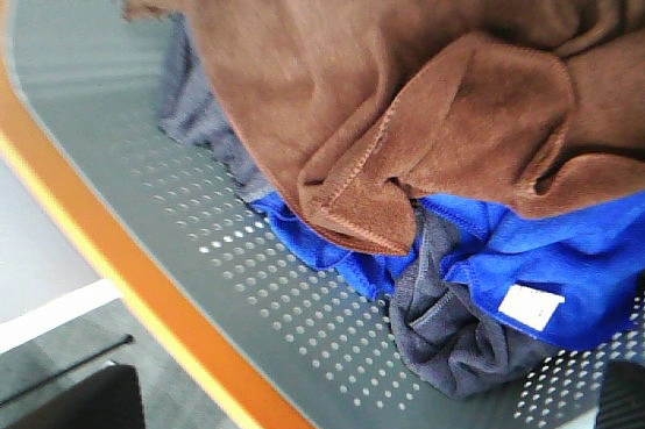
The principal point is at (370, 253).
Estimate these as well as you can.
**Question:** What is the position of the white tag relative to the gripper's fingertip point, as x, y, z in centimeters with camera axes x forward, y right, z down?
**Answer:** 20.1, 8.9, -0.2

